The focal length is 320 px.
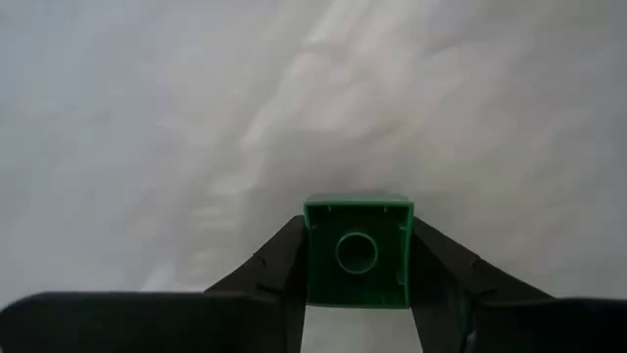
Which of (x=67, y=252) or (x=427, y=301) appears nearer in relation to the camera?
(x=427, y=301)

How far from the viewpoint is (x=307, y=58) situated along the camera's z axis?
0.115 m

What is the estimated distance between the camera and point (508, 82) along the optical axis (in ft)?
0.387

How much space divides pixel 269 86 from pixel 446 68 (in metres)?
0.065

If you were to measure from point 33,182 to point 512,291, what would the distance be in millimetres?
151

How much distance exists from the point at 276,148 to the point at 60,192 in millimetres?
80

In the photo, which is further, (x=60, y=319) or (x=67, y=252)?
(x=67, y=252)

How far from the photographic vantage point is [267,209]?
11.7 cm

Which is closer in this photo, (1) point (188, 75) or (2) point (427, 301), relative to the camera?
(2) point (427, 301)

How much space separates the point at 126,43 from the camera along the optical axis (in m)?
0.111

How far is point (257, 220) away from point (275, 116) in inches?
1.52

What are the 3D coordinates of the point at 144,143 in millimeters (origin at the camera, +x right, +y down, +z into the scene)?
(-62, -13, 114)

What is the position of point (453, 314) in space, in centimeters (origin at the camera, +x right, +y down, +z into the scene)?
(2.9, 2.9, 6.7)

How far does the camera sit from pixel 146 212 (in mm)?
115

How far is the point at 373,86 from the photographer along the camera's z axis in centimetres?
11.6

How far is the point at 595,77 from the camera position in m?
0.119

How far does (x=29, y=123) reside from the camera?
112 mm

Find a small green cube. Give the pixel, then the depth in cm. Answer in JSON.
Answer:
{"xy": [358, 249], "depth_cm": 9.7}
